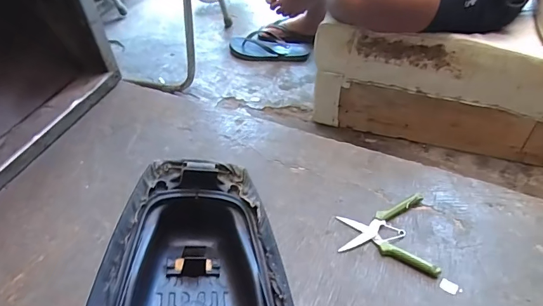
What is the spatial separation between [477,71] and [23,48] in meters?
0.966

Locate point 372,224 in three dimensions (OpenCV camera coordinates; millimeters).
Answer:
(173, 123, 699)

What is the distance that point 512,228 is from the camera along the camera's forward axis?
2.269 ft

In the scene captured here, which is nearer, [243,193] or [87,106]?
[243,193]

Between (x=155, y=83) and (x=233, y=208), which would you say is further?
(x=155, y=83)

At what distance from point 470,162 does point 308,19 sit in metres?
0.645

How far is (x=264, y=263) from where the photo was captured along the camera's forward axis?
0.562 metres

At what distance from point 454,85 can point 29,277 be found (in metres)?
0.893

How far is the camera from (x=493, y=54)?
81.7 cm

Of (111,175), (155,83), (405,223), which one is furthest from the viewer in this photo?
(155,83)

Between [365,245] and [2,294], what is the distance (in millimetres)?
582

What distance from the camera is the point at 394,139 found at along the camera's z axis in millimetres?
1022

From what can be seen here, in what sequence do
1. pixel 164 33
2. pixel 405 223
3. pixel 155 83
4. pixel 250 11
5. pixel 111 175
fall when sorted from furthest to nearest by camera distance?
pixel 250 11, pixel 164 33, pixel 155 83, pixel 111 175, pixel 405 223

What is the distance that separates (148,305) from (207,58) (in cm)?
92.8

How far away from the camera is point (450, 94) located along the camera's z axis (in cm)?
89.9

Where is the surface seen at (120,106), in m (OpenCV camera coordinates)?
(-0.351, -0.108, 0.940)

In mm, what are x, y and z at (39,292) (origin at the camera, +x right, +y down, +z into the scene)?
(-366, 221, 640)

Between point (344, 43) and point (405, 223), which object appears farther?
point (344, 43)

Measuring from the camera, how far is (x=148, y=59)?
52.62 inches

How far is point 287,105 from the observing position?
1140mm

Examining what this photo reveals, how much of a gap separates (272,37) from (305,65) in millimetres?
166

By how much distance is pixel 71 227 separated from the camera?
72.4 centimetres

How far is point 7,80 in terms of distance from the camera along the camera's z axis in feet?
2.832
